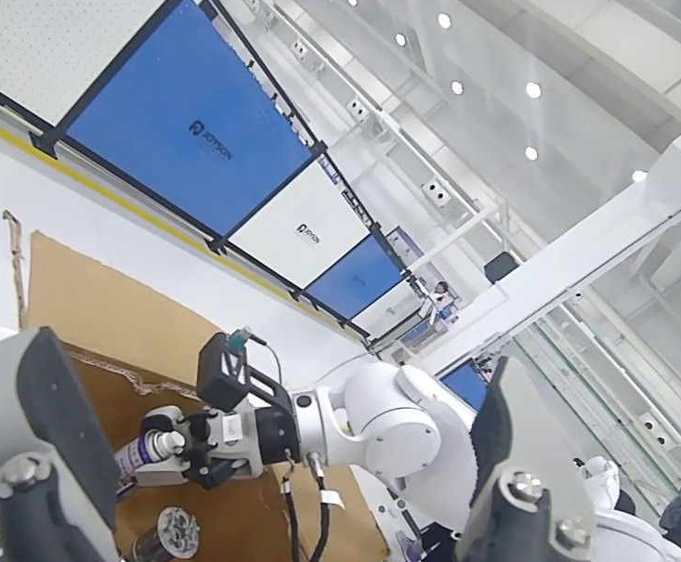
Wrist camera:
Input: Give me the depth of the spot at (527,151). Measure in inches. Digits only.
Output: 343
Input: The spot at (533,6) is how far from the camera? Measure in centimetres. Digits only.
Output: 741
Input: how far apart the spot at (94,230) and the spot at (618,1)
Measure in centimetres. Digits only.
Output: 807
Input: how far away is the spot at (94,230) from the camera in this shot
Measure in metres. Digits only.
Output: 2.03
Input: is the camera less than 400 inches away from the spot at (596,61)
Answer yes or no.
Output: yes
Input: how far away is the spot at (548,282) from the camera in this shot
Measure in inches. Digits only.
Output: 267
